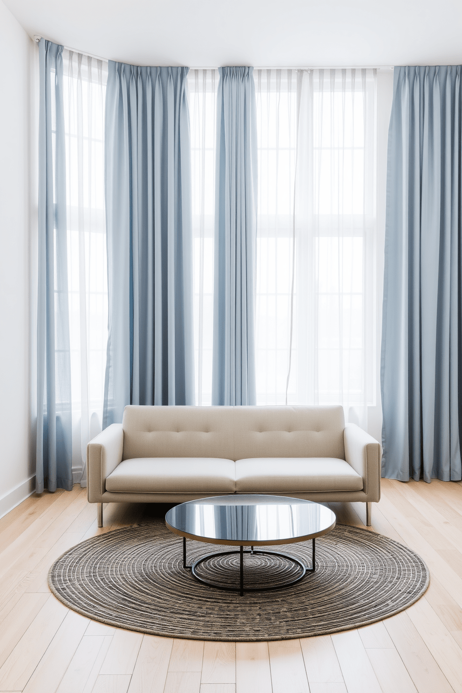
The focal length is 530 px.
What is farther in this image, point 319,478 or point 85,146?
point 85,146

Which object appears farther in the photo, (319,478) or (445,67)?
(445,67)

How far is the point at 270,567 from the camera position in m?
2.57

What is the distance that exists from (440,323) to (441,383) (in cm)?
47

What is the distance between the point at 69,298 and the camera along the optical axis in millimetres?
4020

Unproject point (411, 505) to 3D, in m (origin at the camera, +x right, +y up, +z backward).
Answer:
(1.20, -1.06, -3.55)

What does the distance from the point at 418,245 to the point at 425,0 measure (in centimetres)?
161

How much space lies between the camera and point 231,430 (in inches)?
141

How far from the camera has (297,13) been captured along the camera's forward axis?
345cm

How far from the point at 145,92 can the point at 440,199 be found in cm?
244

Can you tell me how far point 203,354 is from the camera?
4.21 metres

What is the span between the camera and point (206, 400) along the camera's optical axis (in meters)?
4.24

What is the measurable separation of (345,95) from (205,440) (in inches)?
114

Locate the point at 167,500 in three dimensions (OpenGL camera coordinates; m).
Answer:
(-0.37, -0.89, -3.08)

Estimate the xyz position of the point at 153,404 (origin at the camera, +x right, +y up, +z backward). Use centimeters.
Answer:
(-60, -45, -413)

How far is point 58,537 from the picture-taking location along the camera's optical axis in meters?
2.98

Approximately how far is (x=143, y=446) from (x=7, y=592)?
1.35 meters

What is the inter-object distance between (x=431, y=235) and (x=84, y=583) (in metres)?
3.43

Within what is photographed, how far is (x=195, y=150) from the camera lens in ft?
13.8

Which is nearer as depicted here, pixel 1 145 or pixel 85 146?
pixel 1 145

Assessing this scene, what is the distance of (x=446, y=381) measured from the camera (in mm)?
4152
